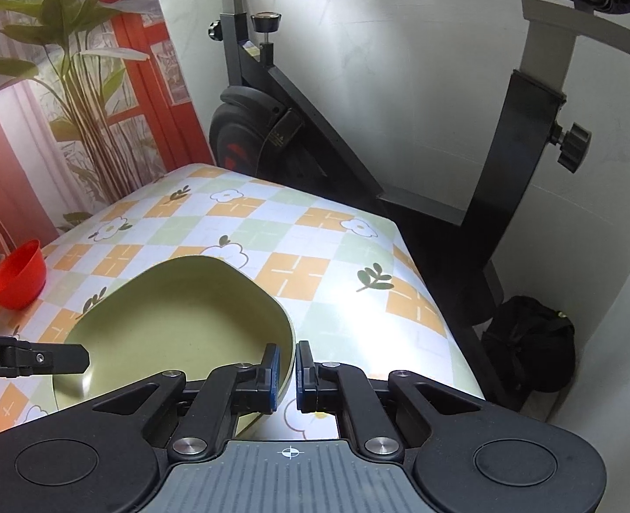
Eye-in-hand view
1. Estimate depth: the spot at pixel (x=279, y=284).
~26.9 cm
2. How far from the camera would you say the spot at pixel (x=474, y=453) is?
~5.0 cm
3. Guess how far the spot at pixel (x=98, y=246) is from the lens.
~37.6 cm
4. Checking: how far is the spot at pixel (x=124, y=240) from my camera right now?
~37.1 cm
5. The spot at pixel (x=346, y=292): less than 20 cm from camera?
no
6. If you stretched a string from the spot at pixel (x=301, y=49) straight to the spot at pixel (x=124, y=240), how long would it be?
~75.4 cm
